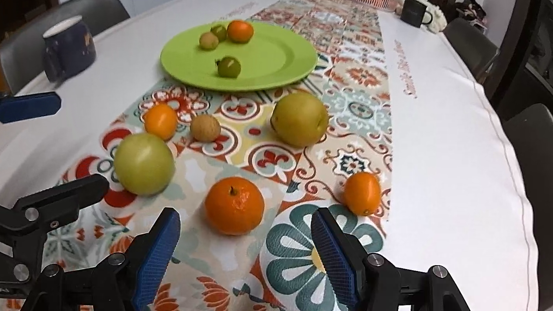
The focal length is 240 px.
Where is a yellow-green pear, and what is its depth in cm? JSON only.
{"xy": [300, 119], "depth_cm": 19.3}
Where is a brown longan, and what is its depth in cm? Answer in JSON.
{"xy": [205, 128], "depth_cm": 20.8}
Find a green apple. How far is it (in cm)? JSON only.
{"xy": [144, 164], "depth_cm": 16.0}
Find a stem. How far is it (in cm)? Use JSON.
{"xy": [233, 191], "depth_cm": 15.0}
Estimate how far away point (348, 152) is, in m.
0.219
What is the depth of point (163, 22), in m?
0.460
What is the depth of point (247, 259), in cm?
15.2
